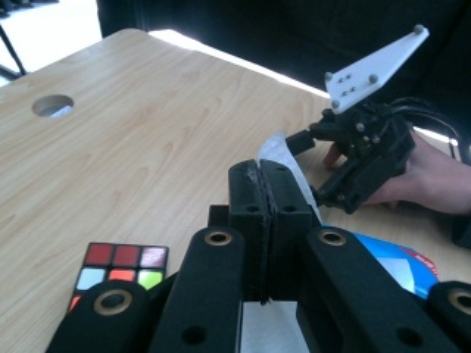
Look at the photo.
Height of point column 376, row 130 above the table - 103 mm
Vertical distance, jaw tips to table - 173 mm
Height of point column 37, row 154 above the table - 0 mm
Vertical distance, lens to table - 260 mm
